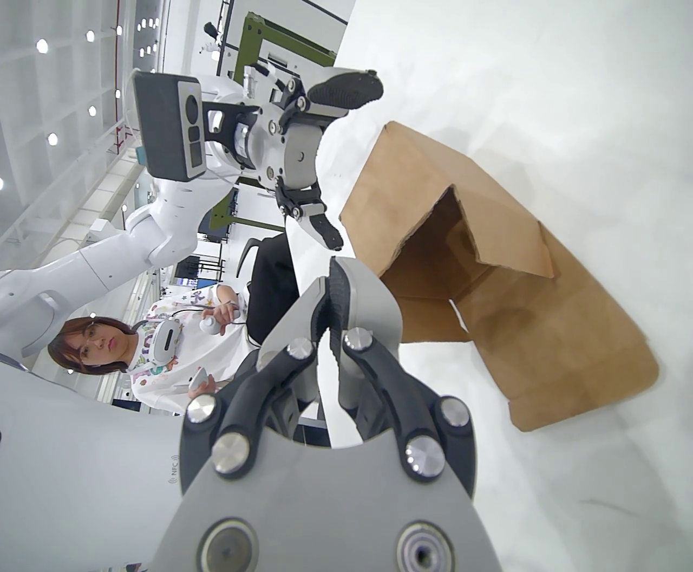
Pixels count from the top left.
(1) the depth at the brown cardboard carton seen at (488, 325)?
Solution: 17.3 centimetres, roughly.
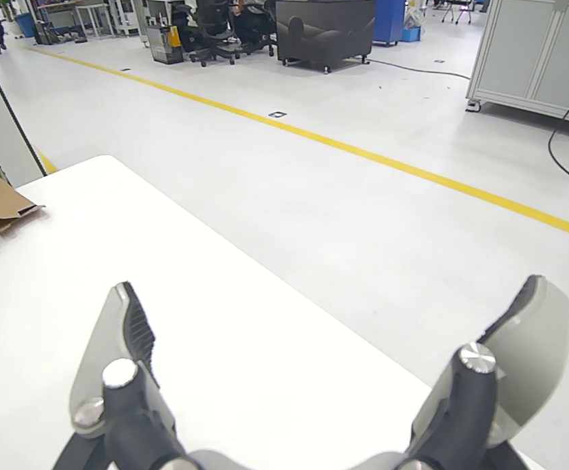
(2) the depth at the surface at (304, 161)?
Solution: 198.8 centimetres, roughly.
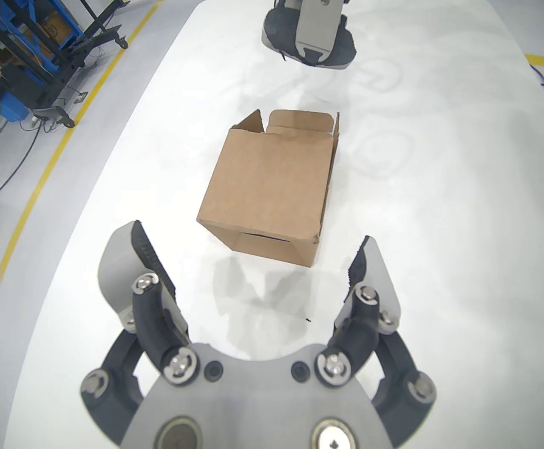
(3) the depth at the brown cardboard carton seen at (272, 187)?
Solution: 12.8 centimetres, roughly.
